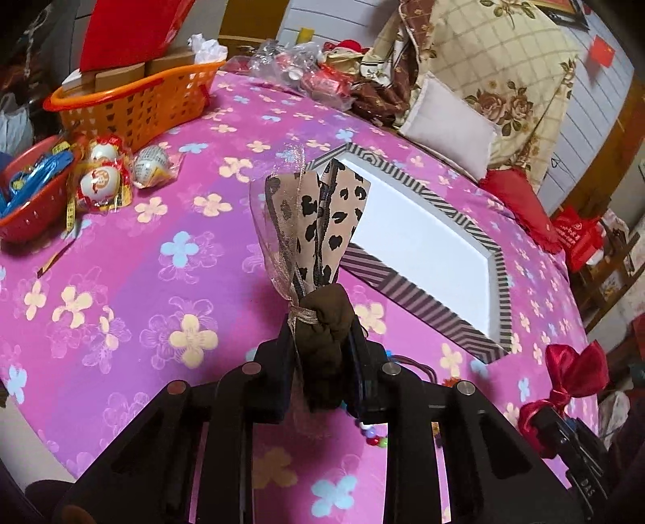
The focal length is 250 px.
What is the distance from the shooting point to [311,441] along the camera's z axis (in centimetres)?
14.8

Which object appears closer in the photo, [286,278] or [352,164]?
[286,278]

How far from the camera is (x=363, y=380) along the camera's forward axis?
0.070 m

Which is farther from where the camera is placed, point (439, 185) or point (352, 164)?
point (439, 185)

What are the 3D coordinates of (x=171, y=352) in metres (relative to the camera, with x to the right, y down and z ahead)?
(-0.112, 0.067, 0.156)

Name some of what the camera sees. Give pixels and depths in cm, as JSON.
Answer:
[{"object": "leopard-print hair bow", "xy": [319, 238], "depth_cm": 10.6}]

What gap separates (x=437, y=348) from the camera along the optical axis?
23.4 cm

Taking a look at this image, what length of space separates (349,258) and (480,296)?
0.752 ft

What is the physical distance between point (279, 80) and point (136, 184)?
659 millimetres

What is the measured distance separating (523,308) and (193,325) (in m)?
0.513

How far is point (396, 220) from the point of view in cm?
34.4

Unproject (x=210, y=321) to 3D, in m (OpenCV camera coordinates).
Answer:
(-0.087, 0.046, 0.182)

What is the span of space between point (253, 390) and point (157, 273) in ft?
0.577

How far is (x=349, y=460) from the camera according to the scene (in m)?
0.145

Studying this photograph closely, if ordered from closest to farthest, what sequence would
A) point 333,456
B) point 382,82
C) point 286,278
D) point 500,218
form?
point 286,278, point 333,456, point 500,218, point 382,82

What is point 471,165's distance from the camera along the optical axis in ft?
2.584

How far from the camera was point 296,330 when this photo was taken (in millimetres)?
100

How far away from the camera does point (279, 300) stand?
0.215 m
